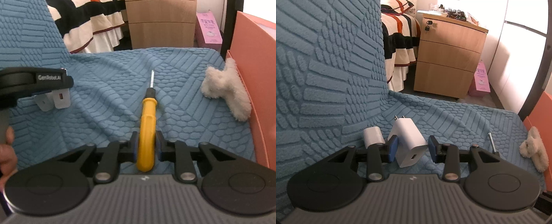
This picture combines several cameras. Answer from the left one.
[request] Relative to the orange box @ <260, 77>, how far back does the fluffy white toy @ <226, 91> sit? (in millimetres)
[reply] 45
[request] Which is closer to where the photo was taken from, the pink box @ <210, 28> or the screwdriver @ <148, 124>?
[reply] screwdriver
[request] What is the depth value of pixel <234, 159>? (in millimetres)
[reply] 63
